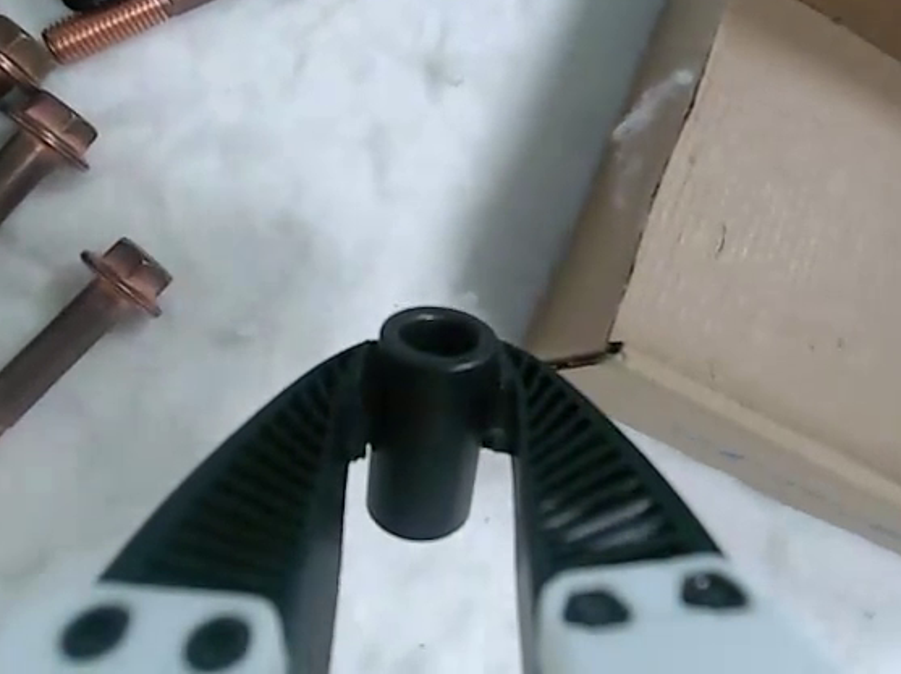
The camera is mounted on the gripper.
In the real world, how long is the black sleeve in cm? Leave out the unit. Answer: 4.1
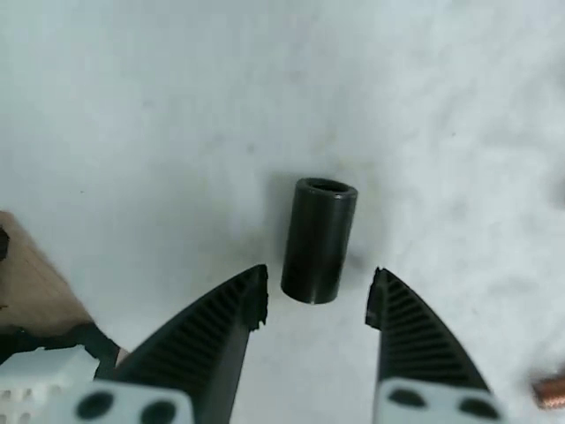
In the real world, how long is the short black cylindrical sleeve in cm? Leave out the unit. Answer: 3.6
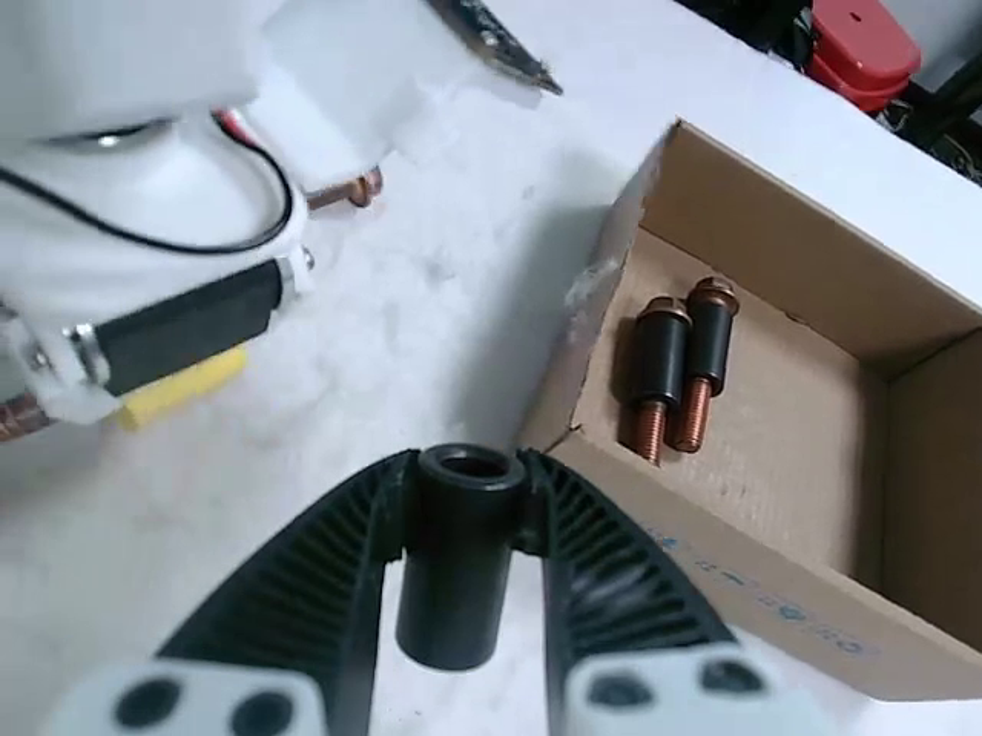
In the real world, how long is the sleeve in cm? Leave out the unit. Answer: 4.2
